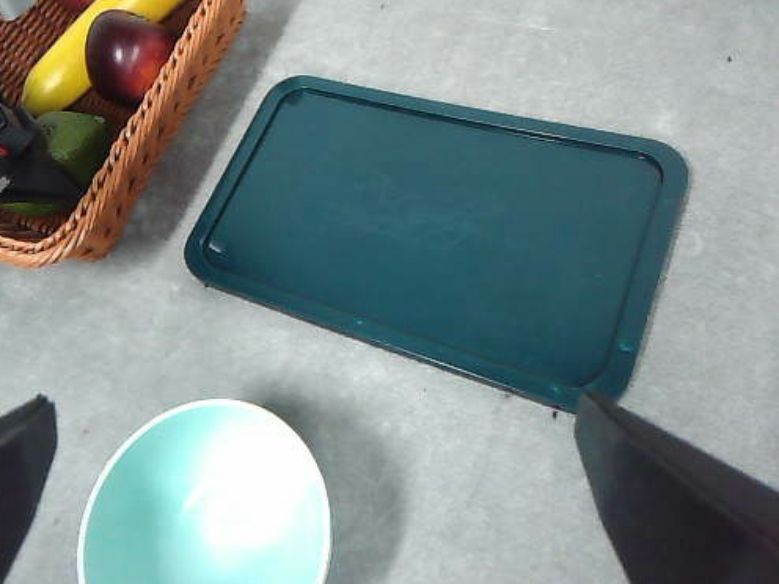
If the basket at (138, 140) were pushed directly away from the centre of the photo, which way would it move in the image, right or left?
left
Which vertical edge of the picture, right or left, is furthest from the basket at (138, 140)?
right
